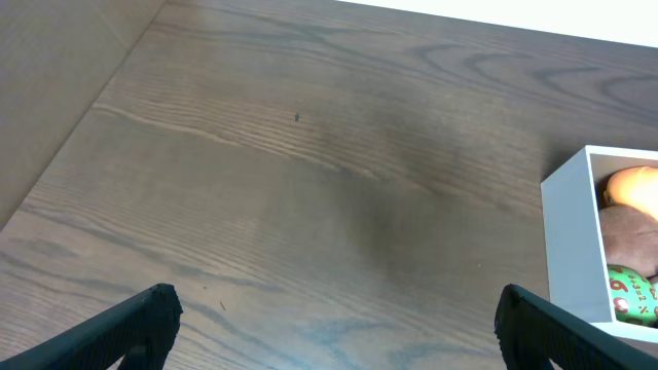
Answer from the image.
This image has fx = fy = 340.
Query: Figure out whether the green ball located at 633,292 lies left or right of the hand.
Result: right
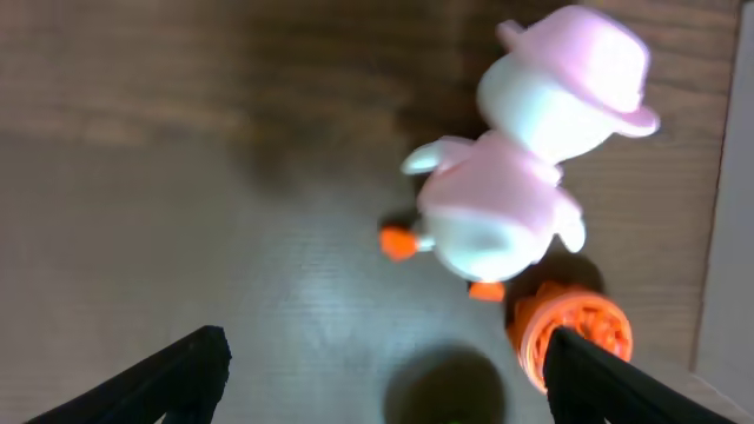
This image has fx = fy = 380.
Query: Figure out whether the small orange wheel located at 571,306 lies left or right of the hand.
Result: right
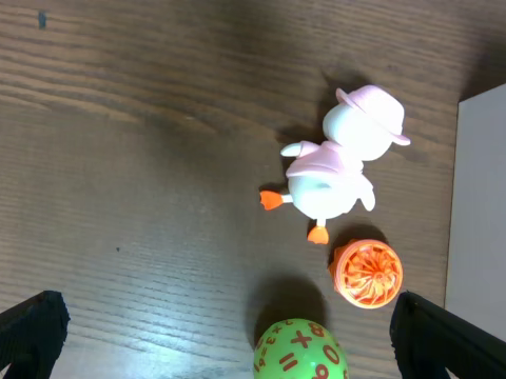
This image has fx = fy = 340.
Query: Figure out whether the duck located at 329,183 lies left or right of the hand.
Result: right
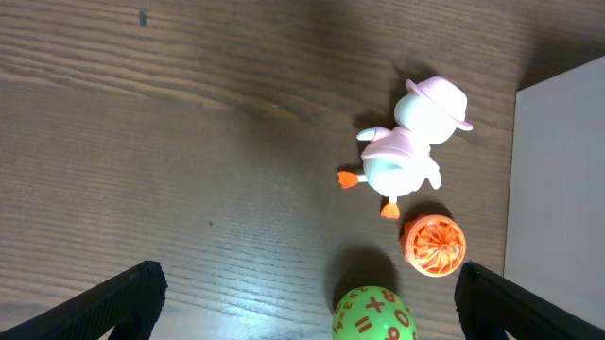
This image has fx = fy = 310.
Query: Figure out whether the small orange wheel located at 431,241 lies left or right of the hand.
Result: right
